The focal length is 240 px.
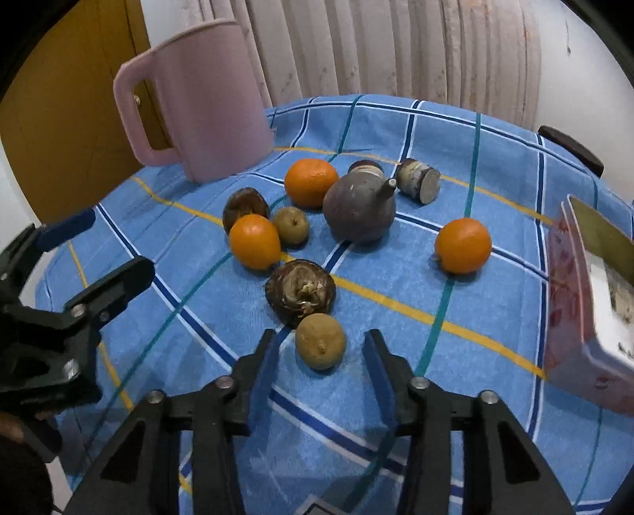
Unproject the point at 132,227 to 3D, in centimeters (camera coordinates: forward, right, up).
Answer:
(24.6, -24.5, 5.9)

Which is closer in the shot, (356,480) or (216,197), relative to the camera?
(356,480)

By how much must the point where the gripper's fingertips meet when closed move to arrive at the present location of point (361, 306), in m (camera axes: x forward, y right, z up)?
(0.010, 0.023, 0.017)

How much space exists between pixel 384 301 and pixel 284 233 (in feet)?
0.270

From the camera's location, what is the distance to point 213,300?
15.5 centimetres

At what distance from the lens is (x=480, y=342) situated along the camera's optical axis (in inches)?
4.34

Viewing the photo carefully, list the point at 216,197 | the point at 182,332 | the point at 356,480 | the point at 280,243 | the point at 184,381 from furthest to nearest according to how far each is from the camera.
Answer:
the point at 216,197 → the point at 280,243 → the point at 182,332 → the point at 184,381 → the point at 356,480

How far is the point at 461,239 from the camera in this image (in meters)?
0.128

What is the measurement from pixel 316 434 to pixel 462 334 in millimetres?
93

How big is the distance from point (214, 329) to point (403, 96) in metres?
1.233

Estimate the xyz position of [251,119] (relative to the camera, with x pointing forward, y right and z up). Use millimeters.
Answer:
(255, -87, 194)

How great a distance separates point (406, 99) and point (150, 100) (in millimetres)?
918

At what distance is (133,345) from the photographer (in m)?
0.137

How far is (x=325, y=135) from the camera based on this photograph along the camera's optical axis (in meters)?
0.282

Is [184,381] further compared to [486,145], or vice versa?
[486,145]

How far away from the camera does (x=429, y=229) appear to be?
17.2 cm

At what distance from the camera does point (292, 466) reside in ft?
0.285

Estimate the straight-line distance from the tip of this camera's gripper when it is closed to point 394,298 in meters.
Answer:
0.049

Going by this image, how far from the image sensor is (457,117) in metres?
0.199

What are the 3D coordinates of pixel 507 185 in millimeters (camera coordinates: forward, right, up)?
(178, 189, 88)

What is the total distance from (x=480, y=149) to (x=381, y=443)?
268 millimetres

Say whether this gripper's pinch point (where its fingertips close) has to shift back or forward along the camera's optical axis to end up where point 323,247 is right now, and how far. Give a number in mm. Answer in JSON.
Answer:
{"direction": "forward", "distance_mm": 45}

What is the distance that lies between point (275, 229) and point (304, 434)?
128 millimetres

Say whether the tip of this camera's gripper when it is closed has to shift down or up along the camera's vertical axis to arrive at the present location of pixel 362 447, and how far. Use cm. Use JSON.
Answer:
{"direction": "down", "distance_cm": 4.4}

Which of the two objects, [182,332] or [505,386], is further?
[182,332]

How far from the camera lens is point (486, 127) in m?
0.182

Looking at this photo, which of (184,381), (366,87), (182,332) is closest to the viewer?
(184,381)
